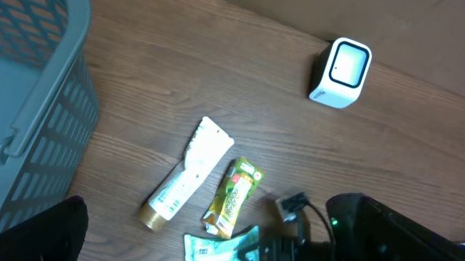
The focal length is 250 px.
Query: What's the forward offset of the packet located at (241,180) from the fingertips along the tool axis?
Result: 280 mm.
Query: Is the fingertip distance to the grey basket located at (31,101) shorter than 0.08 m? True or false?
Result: False.
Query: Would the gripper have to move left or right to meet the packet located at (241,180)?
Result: Right.
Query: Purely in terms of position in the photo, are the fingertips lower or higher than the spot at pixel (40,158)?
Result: Lower.
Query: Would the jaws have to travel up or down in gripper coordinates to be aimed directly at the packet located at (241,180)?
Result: Down.
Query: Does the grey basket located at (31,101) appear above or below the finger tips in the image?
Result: Above.
